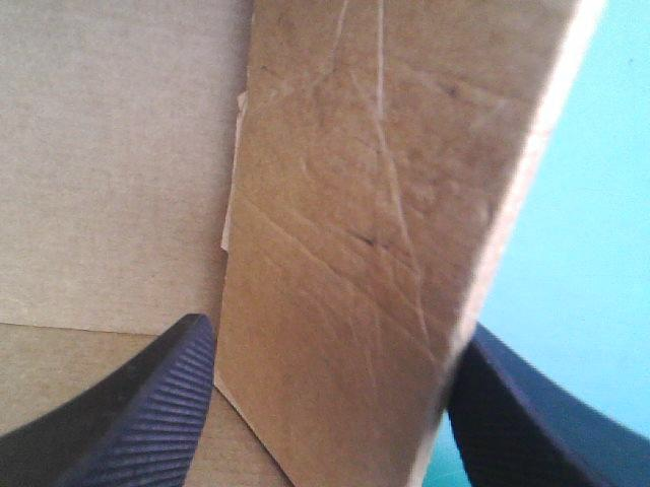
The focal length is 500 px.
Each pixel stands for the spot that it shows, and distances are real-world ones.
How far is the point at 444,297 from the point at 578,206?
6.59 inches

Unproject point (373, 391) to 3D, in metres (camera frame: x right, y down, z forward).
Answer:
(0.013, 0.044, 0.130)

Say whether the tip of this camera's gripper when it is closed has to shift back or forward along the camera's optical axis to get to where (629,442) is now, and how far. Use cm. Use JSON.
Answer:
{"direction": "back", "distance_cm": 5.1}

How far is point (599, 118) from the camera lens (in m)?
0.24

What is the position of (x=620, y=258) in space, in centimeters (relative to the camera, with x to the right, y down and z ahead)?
(14.4, 1.9, 24.7)

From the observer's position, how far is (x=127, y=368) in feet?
0.30

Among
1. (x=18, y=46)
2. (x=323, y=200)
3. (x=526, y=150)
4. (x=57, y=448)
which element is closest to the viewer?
(x=57, y=448)

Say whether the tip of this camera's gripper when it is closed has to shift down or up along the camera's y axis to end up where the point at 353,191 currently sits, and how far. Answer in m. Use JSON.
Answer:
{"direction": "up", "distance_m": 0.040}

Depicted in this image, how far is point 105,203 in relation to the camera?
212 millimetres

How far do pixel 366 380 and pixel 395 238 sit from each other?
0.04 meters

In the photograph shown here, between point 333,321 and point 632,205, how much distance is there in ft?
0.61

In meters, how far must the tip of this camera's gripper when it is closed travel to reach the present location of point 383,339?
0.01

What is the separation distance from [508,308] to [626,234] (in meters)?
0.07

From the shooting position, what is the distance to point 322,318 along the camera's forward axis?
0.471ft

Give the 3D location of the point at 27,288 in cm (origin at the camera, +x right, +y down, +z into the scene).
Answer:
(-12.5, 2.9, 21.3)

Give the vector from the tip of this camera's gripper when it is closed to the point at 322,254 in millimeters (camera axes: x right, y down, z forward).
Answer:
(-2, -22, 19)

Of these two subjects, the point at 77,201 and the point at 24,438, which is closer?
the point at 24,438

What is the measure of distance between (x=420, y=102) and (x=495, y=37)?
0.066 ft

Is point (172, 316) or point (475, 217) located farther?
point (172, 316)

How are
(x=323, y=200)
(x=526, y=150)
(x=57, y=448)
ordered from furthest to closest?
1. (x=323, y=200)
2. (x=526, y=150)
3. (x=57, y=448)

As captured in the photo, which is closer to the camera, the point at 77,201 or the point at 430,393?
the point at 430,393

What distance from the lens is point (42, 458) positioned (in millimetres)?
64

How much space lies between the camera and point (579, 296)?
0.25 metres

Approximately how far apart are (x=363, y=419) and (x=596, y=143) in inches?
7.27

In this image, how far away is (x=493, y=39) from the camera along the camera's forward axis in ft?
0.32

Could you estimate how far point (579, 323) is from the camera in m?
0.25

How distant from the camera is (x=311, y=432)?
0.15 meters
